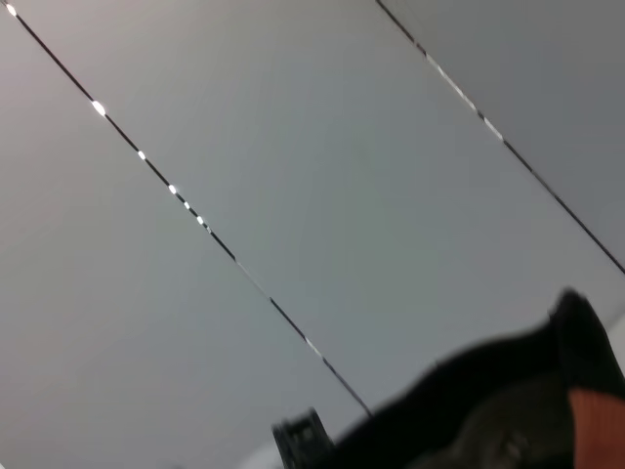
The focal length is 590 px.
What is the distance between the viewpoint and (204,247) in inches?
32.05

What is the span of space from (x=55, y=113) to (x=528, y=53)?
0.635 metres

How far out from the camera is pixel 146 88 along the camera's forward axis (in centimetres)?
83.0

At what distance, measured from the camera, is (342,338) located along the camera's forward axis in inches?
32.21

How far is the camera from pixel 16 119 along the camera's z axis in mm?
809

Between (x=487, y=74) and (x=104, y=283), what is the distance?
0.591 m

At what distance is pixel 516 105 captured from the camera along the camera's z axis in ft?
2.642

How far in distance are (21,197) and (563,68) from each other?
2.393ft

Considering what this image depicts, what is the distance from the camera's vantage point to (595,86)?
0.754 metres

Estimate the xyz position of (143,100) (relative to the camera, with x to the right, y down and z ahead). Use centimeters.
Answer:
(-24.5, -18.9, 82.8)

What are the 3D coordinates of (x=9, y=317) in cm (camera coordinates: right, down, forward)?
(-40.8, 10.7, 78.6)

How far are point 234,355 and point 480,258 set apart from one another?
14.53 inches

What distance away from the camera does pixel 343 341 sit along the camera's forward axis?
81.8 centimetres

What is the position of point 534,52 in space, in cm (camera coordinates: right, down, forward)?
(27.7, -23.6, 76.6)

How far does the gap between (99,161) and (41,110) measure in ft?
0.339

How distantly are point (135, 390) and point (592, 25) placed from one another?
741 mm

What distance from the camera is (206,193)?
0.824m

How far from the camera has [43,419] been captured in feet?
2.554
